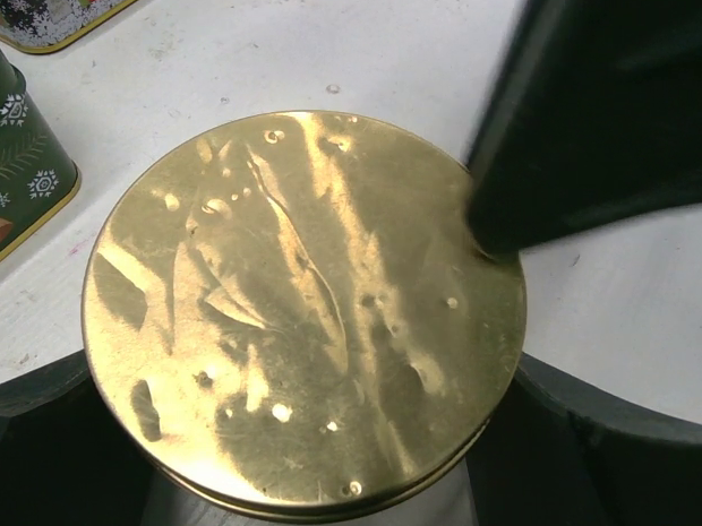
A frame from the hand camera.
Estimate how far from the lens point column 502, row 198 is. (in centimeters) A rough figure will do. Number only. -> 8
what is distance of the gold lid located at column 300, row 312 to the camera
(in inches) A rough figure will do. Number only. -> 3
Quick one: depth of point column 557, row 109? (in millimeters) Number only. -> 70
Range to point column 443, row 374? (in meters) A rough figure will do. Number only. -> 0.08
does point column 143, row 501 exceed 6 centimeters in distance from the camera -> Yes.
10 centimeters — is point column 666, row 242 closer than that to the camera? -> No.
